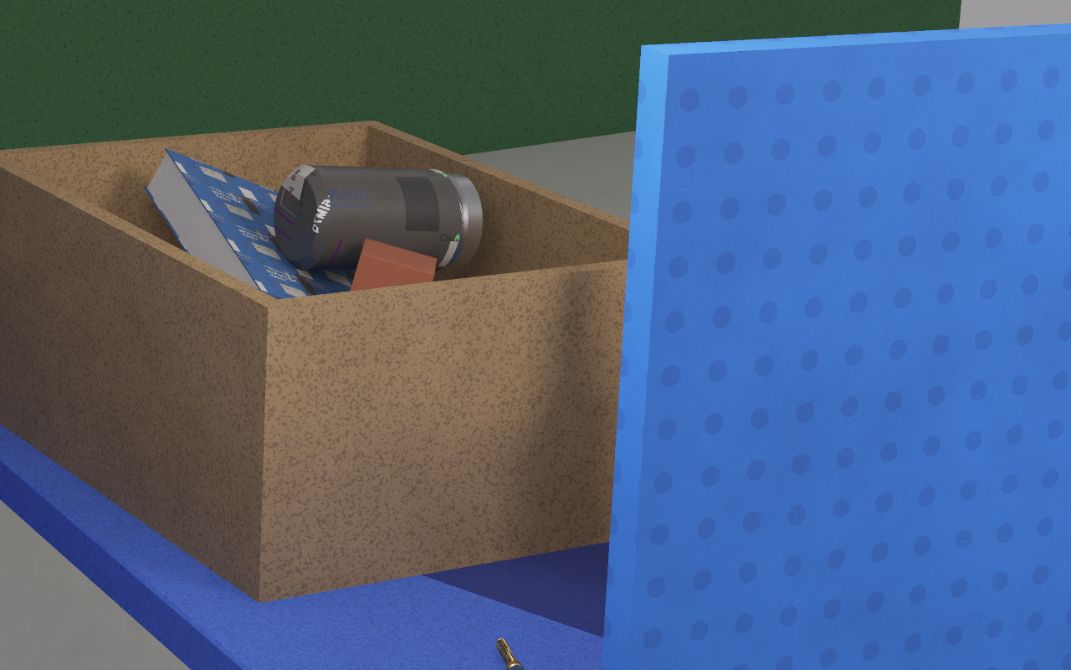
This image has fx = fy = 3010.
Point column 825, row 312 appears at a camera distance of 1.22 m.
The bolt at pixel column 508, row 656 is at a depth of 1.60 m.
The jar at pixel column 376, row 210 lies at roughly 1.86 m from the camera.
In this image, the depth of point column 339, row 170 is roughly 1.86 m.
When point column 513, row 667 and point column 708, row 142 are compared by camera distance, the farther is point column 513, row 667.
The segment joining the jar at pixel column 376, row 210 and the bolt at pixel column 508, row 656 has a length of 0.37 m.
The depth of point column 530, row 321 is 1.72 m.
